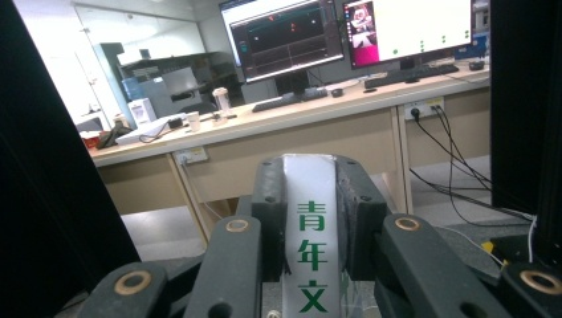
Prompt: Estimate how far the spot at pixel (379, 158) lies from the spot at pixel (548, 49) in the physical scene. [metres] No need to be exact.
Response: 0.73 metres

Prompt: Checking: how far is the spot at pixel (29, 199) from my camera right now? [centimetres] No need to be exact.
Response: 125 centimetres

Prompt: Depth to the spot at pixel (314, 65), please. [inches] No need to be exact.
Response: 67 inches

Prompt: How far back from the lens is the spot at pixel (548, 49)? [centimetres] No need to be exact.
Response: 91 centimetres

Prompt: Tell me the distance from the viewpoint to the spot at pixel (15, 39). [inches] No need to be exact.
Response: 42 inches

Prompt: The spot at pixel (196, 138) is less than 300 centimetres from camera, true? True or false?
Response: True

